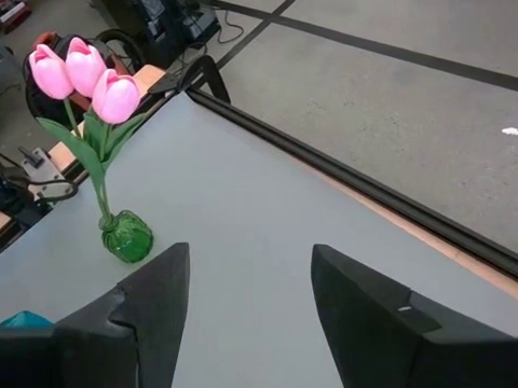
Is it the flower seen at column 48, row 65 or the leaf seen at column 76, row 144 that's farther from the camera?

the leaf

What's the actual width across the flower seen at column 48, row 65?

2.7 cm

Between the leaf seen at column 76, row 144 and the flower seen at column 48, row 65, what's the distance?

8.9 cm

